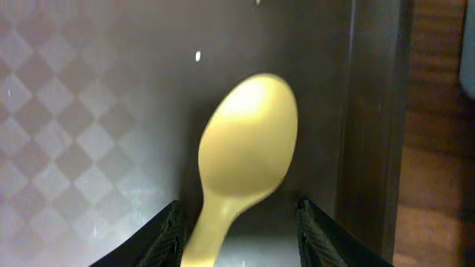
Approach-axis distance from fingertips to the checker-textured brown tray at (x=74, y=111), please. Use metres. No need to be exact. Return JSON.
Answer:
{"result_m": 0.02}
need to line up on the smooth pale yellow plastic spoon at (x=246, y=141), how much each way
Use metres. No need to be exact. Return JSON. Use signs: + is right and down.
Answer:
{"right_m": 0.00, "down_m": -0.03}
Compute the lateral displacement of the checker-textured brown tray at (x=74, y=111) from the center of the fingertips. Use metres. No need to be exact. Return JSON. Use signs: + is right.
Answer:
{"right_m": -0.07}
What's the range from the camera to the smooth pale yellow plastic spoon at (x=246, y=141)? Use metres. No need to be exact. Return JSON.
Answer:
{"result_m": 0.09}
